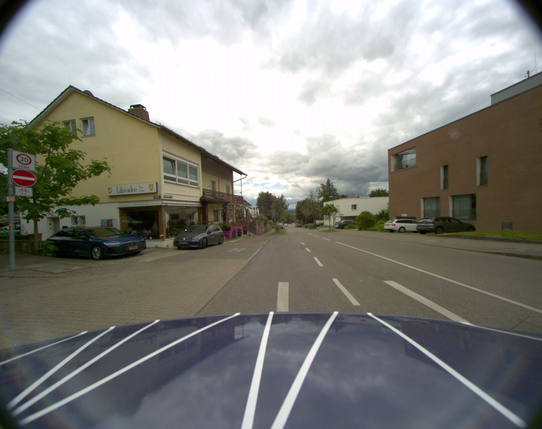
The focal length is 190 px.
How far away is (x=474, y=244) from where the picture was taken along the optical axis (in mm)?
10689

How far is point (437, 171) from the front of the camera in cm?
2060

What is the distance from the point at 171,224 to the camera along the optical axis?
1615cm

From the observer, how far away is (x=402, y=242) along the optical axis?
524 inches

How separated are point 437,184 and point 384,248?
52.4 ft

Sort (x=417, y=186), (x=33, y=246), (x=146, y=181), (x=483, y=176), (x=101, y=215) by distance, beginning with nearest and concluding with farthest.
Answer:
1. (x=33, y=246)
2. (x=146, y=181)
3. (x=101, y=215)
4. (x=483, y=176)
5. (x=417, y=186)

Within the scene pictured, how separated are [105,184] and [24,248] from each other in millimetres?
4875

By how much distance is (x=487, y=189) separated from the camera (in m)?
16.5

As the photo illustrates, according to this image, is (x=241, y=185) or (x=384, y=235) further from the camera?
(x=241, y=185)

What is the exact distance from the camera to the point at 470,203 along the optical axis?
1811 centimetres

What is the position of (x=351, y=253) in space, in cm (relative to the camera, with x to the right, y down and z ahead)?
(384, 178, 921)

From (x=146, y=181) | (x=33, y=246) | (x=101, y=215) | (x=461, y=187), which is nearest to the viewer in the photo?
(x=33, y=246)

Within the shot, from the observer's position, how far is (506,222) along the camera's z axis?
1536cm

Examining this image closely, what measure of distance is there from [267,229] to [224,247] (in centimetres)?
2779

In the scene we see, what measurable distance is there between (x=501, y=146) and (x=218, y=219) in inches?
1034

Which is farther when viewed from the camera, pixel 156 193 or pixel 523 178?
pixel 523 178

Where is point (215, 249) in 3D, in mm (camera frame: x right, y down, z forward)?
(-3504, 2043, 11843)

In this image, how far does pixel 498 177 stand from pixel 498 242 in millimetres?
9520

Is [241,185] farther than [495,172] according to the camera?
Yes

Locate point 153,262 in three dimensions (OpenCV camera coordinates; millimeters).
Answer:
(-5186, 1997, 8340)

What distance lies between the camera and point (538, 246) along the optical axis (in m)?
8.74

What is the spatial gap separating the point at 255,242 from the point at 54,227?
13939 mm

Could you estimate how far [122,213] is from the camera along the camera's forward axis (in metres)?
11.9
